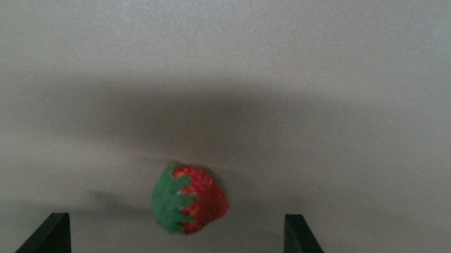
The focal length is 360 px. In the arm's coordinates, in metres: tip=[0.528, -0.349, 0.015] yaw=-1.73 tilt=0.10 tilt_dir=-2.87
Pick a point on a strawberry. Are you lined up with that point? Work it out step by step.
Strawberry: pixel (189, 199)
Where the gripper would land: (178, 222)
Gap right in the picture: about 0.005 m
Gap up in the picture: about 0.011 m
Picture right, in the arm's axes = (cos(yaw), sin(yaw)) = (cos(-1.73), sin(-1.73)) = (-0.159, -0.987)
Picture up, in the arm's axes = (-sin(yaw), cos(yaw)) = (0.987, -0.159)
Move = gap right * picture right + gap up * picture up = 0.005 * (-0.159, -0.987) + 0.011 * (0.987, -0.159) = (0.010, -0.007) m
Goal = tip + move = (0.528, -0.349) + (0.010, -0.007) = (0.538, -0.356) m
Distance to move = sqrt(0.010^2 + (-0.007)^2) = 0.012 m
Lined up (within 0.02 m)? 0.012 < 0.02, so yes
